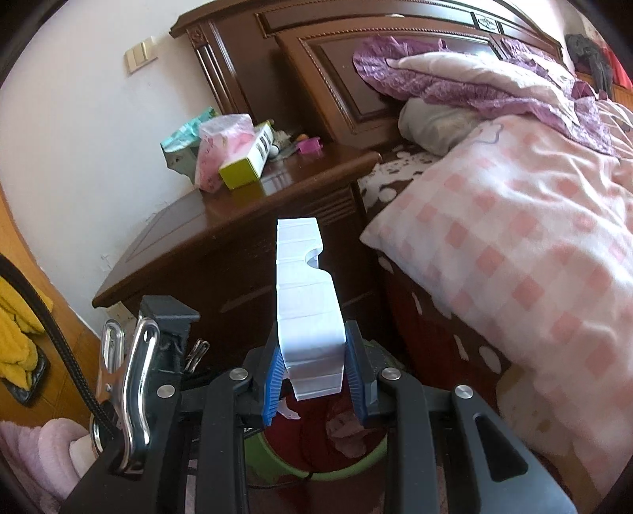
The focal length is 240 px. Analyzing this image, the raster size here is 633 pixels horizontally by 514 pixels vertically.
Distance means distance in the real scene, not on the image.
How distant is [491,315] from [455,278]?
0.040 m

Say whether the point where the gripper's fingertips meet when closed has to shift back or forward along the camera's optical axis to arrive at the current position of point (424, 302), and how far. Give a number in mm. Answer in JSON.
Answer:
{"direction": "forward", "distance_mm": 123}

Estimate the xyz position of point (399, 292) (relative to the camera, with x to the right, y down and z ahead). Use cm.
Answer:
(11.8, 4.0, 33.1)

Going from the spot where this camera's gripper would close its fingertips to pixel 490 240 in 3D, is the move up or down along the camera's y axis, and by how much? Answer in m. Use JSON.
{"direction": "up", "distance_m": 0.052}

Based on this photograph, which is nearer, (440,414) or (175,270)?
(440,414)

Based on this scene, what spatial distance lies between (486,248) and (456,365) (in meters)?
0.174

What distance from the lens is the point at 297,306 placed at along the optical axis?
114 millimetres

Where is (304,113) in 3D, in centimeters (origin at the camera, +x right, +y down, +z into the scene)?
(-2.7, -34.2, 47.6)

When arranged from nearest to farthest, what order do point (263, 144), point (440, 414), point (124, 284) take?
point (440, 414), point (124, 284), point (263, 144)

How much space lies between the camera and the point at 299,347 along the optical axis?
10.2 cm

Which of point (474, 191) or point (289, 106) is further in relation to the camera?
point (289, 106)

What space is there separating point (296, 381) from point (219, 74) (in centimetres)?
62.1

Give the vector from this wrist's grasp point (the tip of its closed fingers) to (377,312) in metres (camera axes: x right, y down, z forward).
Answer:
(0.114, 0.056, 0.316)

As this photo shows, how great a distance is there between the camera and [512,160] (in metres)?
0.147

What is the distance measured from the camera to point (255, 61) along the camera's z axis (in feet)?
1.373

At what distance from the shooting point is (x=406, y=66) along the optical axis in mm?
335

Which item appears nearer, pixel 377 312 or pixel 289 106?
pixel 377 312

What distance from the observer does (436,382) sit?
0.317 m

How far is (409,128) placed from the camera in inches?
14.38

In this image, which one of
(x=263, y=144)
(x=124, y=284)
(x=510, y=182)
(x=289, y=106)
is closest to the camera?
(x=510, y=182)

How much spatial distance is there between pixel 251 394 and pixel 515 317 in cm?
14.6

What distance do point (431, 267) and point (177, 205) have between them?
53.4cm

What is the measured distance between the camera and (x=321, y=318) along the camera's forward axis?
0.357ft

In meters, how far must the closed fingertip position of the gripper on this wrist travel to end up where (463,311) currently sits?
0.106

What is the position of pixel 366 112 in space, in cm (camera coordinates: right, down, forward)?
(9.7, -29.5, 39.7)

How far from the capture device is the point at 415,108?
334 mm

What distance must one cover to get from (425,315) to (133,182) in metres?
0.735
